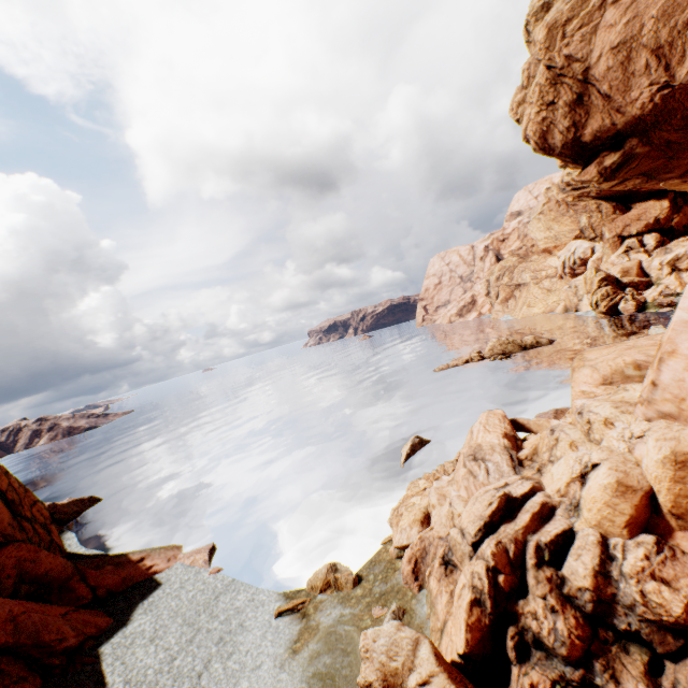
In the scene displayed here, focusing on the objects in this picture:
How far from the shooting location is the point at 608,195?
6706 centimetres

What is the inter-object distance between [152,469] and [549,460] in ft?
160

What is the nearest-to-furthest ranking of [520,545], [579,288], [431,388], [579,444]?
[520,545], [579,444], [431,388], [579,288]

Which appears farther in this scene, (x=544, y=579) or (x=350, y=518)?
(x=350, y=518)

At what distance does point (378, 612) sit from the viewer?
1309 cm

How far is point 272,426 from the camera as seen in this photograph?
163ft

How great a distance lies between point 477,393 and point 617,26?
32234 mm

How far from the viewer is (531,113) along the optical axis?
35.0 m

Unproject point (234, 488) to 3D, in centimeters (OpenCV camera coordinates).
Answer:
(-987, 1308, 3112)

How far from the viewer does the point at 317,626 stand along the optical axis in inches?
534

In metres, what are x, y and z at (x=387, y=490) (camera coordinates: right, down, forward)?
(2.93, 9.87, 23.14)

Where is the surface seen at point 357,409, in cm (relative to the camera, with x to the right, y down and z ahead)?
(177, 857, 4534)

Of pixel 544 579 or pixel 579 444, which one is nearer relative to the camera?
pixel 544 579

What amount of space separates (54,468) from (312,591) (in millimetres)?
76354

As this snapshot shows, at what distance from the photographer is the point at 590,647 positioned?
8.43 metres

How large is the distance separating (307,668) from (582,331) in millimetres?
55549

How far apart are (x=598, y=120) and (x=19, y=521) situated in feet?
179

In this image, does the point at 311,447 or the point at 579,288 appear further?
the point at 579,288

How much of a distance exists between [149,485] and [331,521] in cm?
2812

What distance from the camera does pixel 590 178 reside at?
33906mm

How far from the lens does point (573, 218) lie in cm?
7706

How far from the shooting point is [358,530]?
19.8 metres

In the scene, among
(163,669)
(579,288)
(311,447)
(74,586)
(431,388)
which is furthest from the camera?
(579,288)
